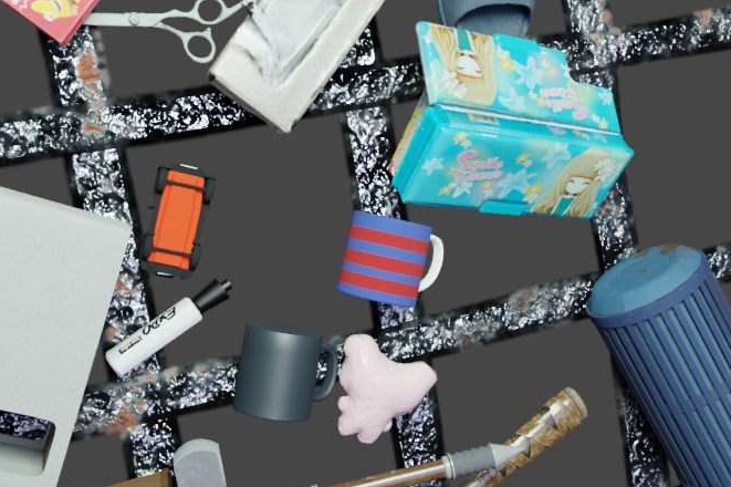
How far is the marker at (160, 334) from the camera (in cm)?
91.0
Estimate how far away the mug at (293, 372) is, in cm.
93.3
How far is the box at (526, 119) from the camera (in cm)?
94.9
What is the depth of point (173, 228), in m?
0.868
